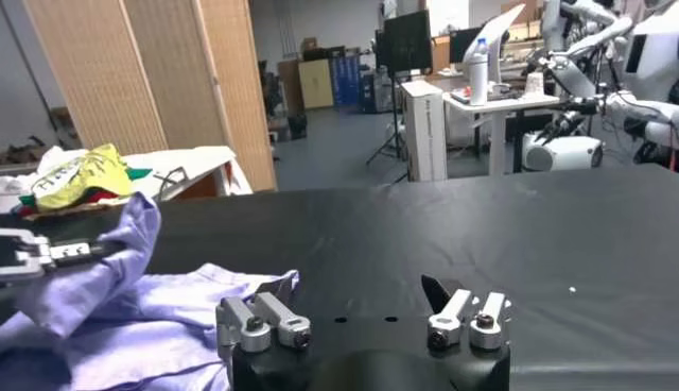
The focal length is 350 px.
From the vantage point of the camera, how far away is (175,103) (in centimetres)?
233.6

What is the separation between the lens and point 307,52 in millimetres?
6921

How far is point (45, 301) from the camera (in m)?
0.272

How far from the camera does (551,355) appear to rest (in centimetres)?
30.3

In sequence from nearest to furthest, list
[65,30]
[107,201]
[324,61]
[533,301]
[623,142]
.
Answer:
[533,301] < [107,201] < [65,30] < [623,142] < [324,61]

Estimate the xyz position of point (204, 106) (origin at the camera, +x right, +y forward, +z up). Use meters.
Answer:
(-0.907, 2.294, 0.624)

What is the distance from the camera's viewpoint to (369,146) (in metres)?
4.231

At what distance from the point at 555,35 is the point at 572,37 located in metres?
0.150

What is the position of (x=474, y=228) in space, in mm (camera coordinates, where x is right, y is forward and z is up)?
(200, 523, -41)

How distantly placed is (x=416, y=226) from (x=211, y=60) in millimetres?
2067

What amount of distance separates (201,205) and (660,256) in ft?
2.578

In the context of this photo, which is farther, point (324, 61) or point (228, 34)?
point (324, 61)

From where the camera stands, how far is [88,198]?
870 millimetres

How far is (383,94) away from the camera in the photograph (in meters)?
6.212

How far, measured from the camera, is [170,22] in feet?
6.926

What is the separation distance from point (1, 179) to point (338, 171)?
8.534 feet

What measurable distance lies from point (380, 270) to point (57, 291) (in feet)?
1.097

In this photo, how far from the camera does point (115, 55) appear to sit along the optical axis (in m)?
2.185

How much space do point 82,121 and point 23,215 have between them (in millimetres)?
1709

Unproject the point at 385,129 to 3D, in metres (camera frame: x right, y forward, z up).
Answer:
(0.624, 4.969, 1.028)

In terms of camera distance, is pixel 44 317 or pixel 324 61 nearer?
pixel 44 317

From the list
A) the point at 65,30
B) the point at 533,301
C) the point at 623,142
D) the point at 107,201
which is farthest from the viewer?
the point at 623,142

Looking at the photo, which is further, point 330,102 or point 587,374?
point 330,102
